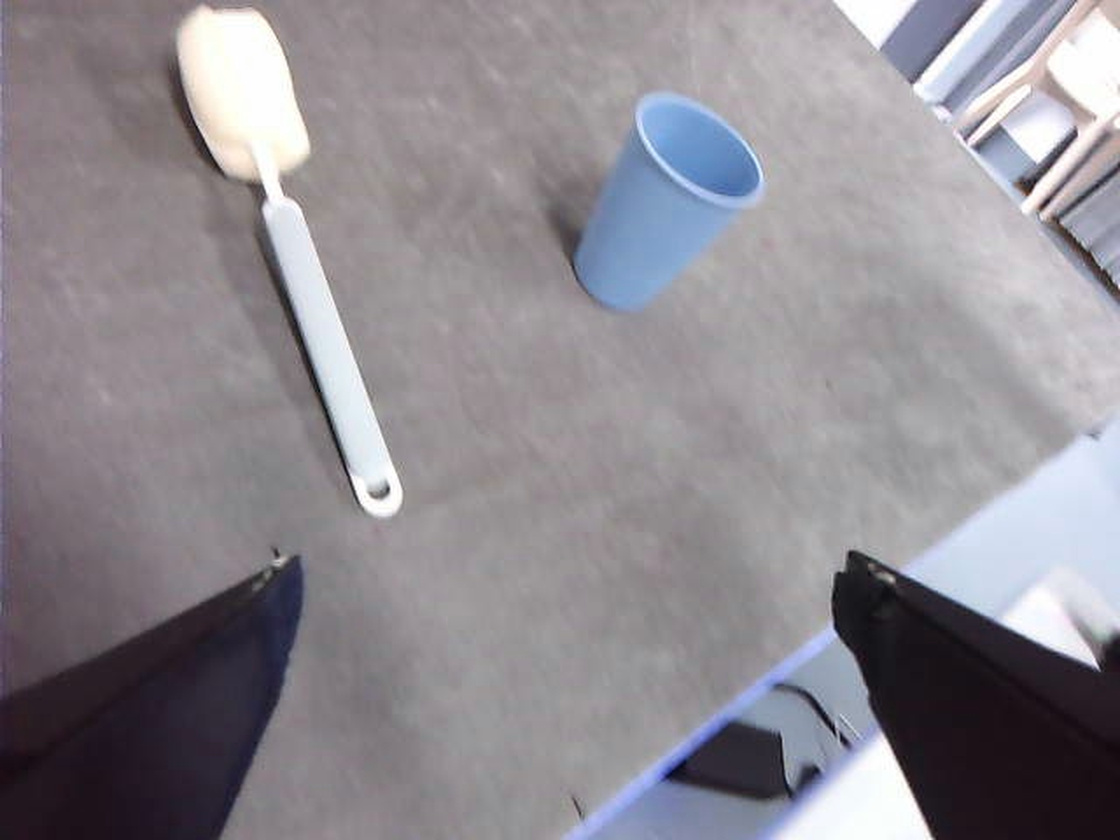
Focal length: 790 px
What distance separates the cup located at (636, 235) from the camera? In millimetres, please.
About 457 millimetres.
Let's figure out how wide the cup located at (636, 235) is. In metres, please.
About 0.070 metres.
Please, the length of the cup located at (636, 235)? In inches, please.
About 5.0 inches.
